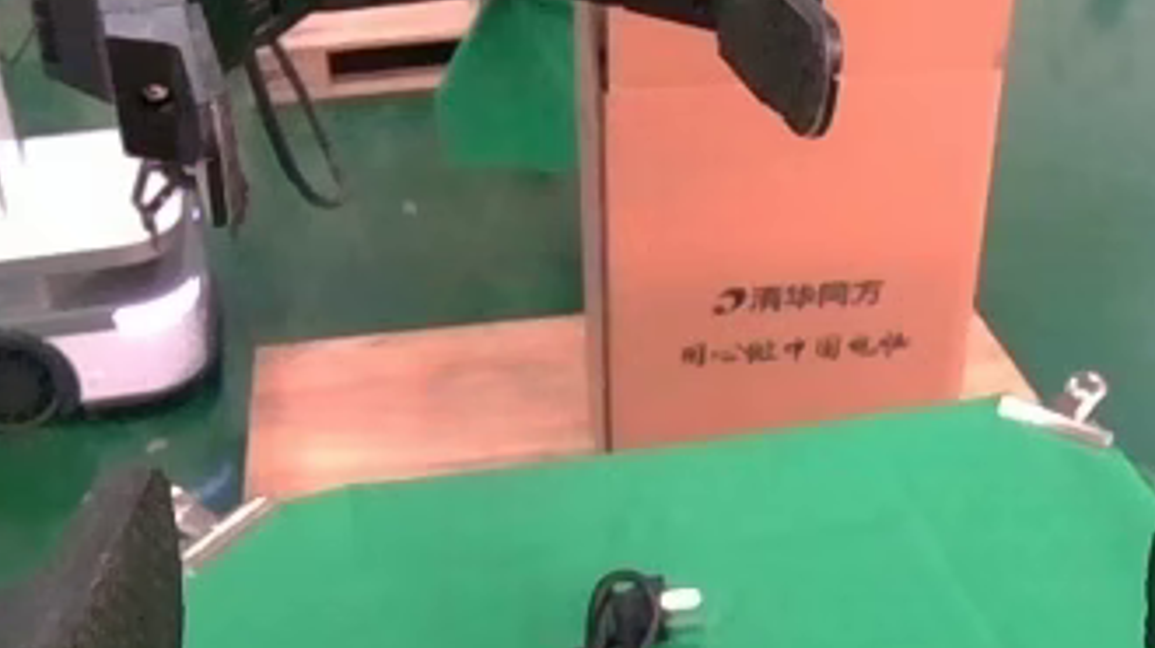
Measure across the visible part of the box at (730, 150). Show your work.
Physical span ≈ 38.7 cm
Opposite edges: (582, 155), (991, 143)
Apparent span = √((991 − 582)² + (155 − 143)²) = 409 px
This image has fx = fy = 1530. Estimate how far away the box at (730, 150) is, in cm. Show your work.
Distance = focal length × physical span / apparent span = 1530 × 38.7 / 409 = 144.8 cm
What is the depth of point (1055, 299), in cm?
210.3
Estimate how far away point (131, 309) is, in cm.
216.7
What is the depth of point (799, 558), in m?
0.88
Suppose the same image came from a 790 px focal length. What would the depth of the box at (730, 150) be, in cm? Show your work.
Distance = focal length × physical span / apparent span = 790 × 38.7 / 409 = 74.8 cm
